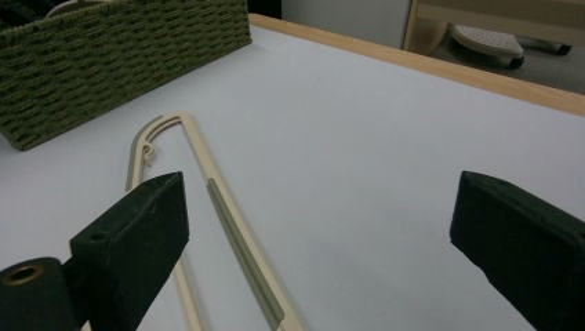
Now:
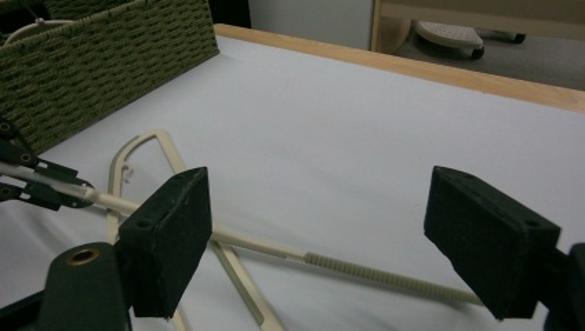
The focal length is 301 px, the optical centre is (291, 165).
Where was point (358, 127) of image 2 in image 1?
[391, 130]
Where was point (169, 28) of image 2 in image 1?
[203, 13]
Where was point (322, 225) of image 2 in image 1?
[348, 230]
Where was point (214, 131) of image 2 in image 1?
[241, 122]
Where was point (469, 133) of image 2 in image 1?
[514, 146]
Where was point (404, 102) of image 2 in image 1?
[443, 108]
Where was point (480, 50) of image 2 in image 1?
[520, 59]
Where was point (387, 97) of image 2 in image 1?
[424, 100]
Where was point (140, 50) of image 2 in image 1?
[173, 33]
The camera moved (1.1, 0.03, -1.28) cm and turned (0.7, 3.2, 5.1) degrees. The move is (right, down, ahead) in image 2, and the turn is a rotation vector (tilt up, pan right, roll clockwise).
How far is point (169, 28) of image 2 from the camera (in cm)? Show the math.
Same point in image 1: (203, 13)
Lens distortion: small
Without the rotation = (203, 13) rotated by (-0.7, -3.2, -5.1) degrees = (172, 24)
Parallax in y = 24 - 28 = -4 px, too small to triangulate
Depth ≈ 45.0 cm
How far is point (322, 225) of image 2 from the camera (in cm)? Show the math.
Same point in image 1: (348, 230)
Lens distortion: small
Without the rotation = (348, 230) rotated by (-0.7, -3.2, -5.1) degrees = (337, 229)
Parallax in x = 337 - 322 = 15 px
Pixels from centre = 337 - 291 = 46 px
Depth = (focal length · move right - pixels from centre · move ahead) / parallax = (301 · 1.1 - 46 · (-1.28)) / 15 = (331.1 - (-58.88)) / 15 = 389.98 / 15 = 26.0 cm
